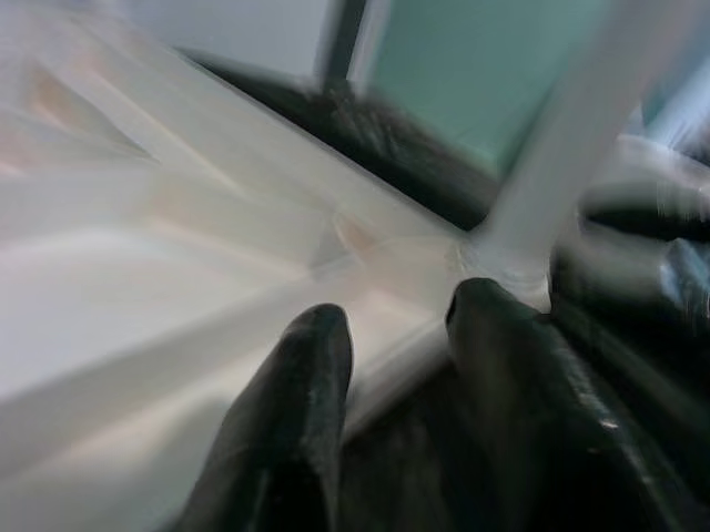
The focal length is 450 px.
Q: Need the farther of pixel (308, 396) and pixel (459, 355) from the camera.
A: pixel (459, 355)
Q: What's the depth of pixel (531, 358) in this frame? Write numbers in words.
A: three inches
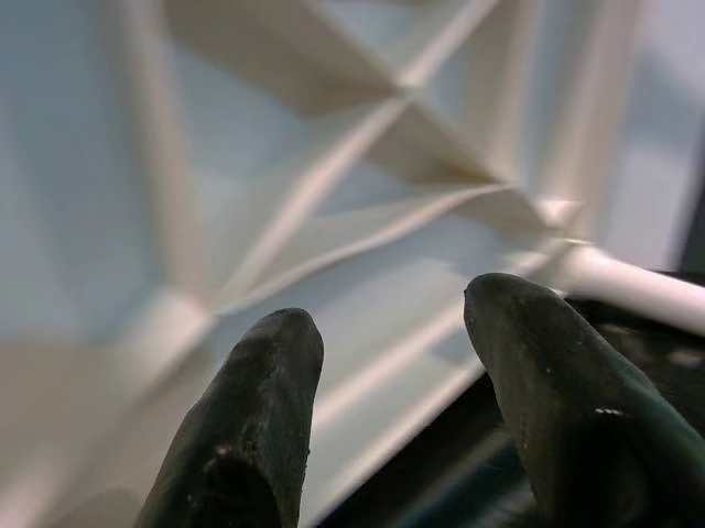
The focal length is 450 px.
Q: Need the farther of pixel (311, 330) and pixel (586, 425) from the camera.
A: pixel (311, 330)
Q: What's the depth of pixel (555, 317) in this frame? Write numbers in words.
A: three inches
